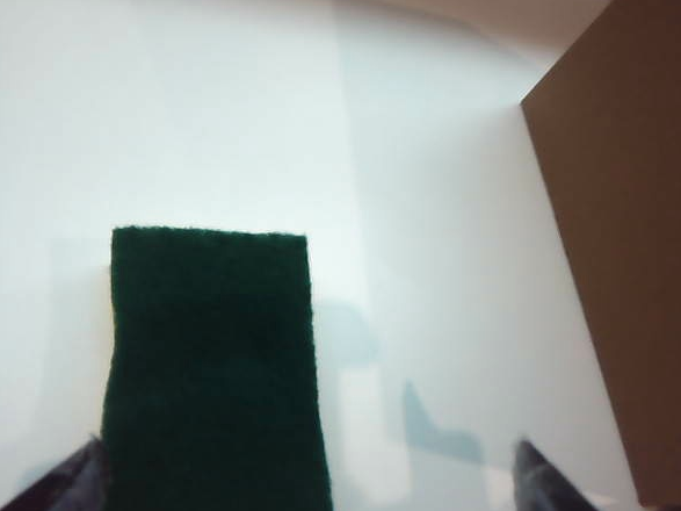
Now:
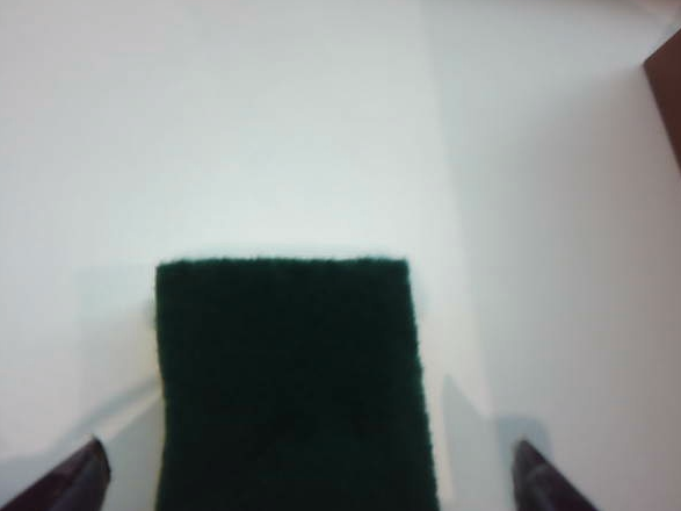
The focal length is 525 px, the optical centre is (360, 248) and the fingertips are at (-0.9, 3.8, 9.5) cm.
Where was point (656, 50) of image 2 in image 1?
[526, 92]
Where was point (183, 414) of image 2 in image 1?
[128, 336]
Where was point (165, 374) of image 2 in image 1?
[116, 306]
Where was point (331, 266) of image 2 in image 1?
[247, 237]
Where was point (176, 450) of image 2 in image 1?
[122, 361]
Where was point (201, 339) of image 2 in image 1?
[143, 280]
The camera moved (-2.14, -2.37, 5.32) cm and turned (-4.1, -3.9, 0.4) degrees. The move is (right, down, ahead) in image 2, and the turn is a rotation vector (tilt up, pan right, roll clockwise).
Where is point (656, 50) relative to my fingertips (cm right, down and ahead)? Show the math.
Same point in image 1: (526, 92)
Lens distortion: small
Without the rotation = (526, 92) rotated by (4.1, 3.9, -0.4) degrees = (570, 44)
Shift in x = 570 - 656 = -86 px
Pixels from centre = 570 - 360 = 210 px
Depth = (focal length · move right - pixels from centre · move ahead) / shift = (525 · (-2.14) - 210 · 5.32) / (-86) = (-1123.5 - 1117.2) / (-86) = -2240.7 / (-86) = 26.1 cm
Right of the camera ≈ 14.6 cm
Down from the camera ≈ -9.7 cm
Offset = (right, down, depth) - fingertips = (14.6, -9.7, 26.1) - (-0.9, 3.8, 9.5) = (15.5, -13.5, 16.6) cm
Between the fingers? no
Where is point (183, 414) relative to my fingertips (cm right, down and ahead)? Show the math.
Same point in image 1: (128, 336)
Lens distortion: small
Without the rotation = (128, 336) rotated by (4.1, 3.9, -0.4) degrees = (172, 297)
Shift in y = 297 - 414 = -117 px
Pixels from centre = 297 - 248 = 49 px
Depth = (focal length · move down - pixels from centre · move ahead) / shift = (525 · (-2.37) - 49 · 5.32) / (-117) = (-1244.25 - 260.68) / (-117) = -1504.93 / (-117) = 12.9 cm
Right of the camera = (x - centre x) · depth / focal length = (183 - 360) · 12.9 / 525 = -4.3 cm
Down from the camera = (y - centre y) · depth / focal length = (414 - 248) · 12.9 / 525 = 4.1 cm
Offset = (right, down, depth) - fingertips = (-4.3, 4.1, 12.9) - (-0.9, 3.8, 9.5) = (-3.4, 0.3, 3.4) cm
Between the fingers? no
